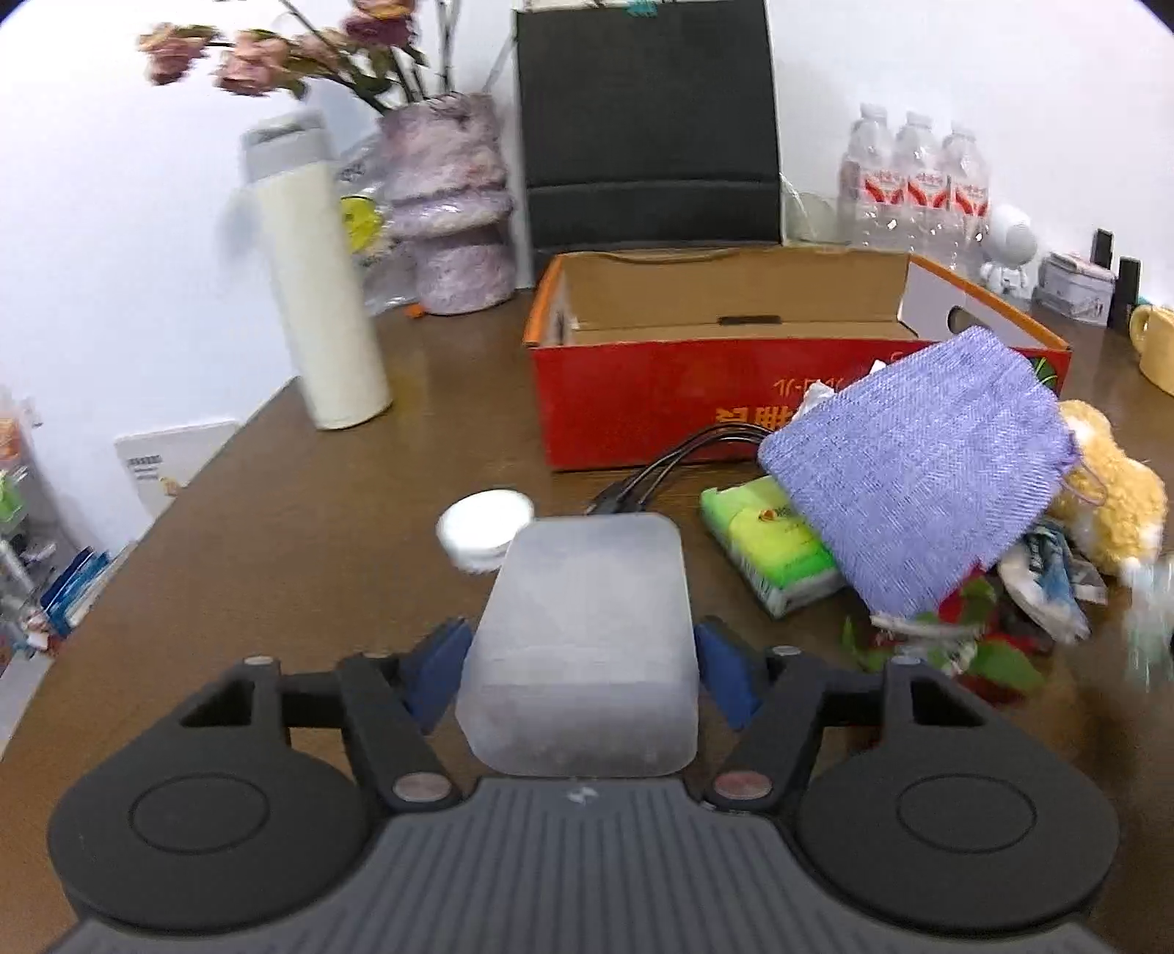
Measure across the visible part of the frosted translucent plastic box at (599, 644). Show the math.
Real size ≈ 5.4 cm
Edges: (471, 647), (694, 643)
Size in pixels = sqrt((694 - 471)^2 + (647 - 643)^2) = 223 px
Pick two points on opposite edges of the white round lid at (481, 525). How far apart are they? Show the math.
Real size ≈ 4.3 cm
Edges: (453, 565), (507, 489)
Size in pixels = sqrt((507 - 453)^2 + (565 - 489)^2) = 93 px
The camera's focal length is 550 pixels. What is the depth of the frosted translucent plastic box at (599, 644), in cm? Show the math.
Distance from the camera = focal length * real size / size in pixels = 550 * 5.4 / 223 = 13.3 cm
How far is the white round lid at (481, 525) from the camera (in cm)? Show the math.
Distance from the camera = focal length * real size / size in pixels = 550 * 4.3 / 93 = 25.4 cm
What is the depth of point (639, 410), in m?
0.264
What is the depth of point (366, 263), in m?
0.569
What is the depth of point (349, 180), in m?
0.504
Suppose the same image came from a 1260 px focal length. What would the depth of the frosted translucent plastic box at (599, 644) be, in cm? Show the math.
Distance from the camera = focal length * real size / size in pixels = 1260 * 5.4 / 223 = 30.5 cm
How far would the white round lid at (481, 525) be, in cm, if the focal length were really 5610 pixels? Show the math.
Distance from the camera = focal length * real size / size in pixels = 5610 * 4.3 / 93 = 259.4 cm
